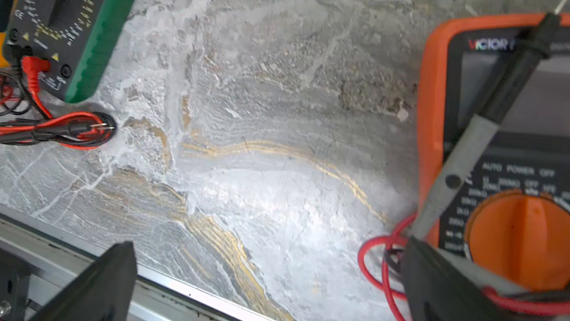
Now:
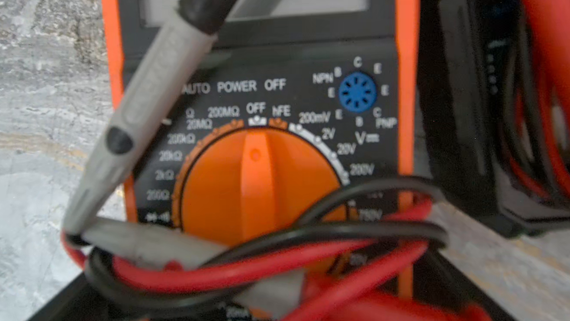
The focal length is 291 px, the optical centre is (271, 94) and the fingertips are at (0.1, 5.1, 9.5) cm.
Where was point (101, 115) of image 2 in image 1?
[351, 143]
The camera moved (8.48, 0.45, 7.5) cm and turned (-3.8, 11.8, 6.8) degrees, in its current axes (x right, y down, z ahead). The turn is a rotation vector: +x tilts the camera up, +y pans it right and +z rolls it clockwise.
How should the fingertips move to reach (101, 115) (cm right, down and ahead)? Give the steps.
Same point in image 1: (351, 143)
Lens distortion: small
Without the rotation = (351, 143) rotated by (3.8, -11.8, -6.8) degrees = (293, 116)
Disparity in x = 293 − 101 = 192 px
Pixels from centre = 293 − 271 = 22 px
Depth = (focal length × move right − pixels from centre × move ahead) / disparity = (291 × 8.48 − 22 × 7.5) / 192 = (2467.68 − 165) / 192 = 2302.68 / 192 = 12.0 cm
Right of the camera = (x − centre x) × depth / focal length = (101 − 271) × 12.0 / 291 = -7.0 cm
Down from the camera = (y − centre y) × depth / focal length = (115 − 94) × 12.0 / 291 = 0.9 cm
Offset = (right, down, depth) − fingertips = (-7.0, 0.9, 12.0) − (0.1, 5.1, 9.5) = (-7.1, -4.2, 2.5) cm
Would the fingertips close on that exact spot? no
